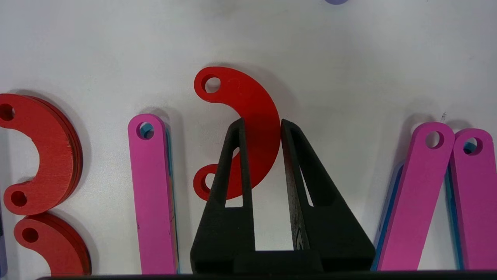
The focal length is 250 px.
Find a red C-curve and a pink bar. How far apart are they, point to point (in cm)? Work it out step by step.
Red C-curve: at (240, 93), depth ≈ 13.2 cm
Pink bar: at (152, 189), depth ≈ 13.8 cm
Gap in the image plane ≈ 7.1 cm
Depth gap = 13.8 - 13.2 = 0.6 cm
Straight-line distance = sqrt(gap in the image plane^2 + depth gap^2) = sqrt(7.1^2 + 0.6^2) = 7.1 cm
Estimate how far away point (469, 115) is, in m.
0.136
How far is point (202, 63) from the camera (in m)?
0.139
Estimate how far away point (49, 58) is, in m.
0.143
